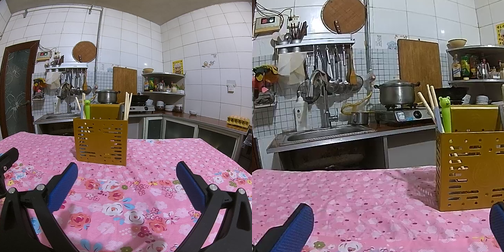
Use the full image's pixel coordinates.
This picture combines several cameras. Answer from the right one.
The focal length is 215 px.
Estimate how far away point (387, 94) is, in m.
1.395
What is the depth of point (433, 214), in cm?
32.0
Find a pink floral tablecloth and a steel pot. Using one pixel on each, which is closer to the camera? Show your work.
Pink floral tablecloth: pixel (386, 219), depth ≈ 31.7 cm
Steel pot: pixel (396, 93), depth ≈ 137.9 cm
Depths: 31.7 < 137.9
Answer: pink floral tablecloth
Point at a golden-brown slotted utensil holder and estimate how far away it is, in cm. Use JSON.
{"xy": [481, 169], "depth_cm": 31.6}
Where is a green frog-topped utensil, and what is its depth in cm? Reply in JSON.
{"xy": [445, 113], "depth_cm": 36.5}
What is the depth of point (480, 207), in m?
0.330
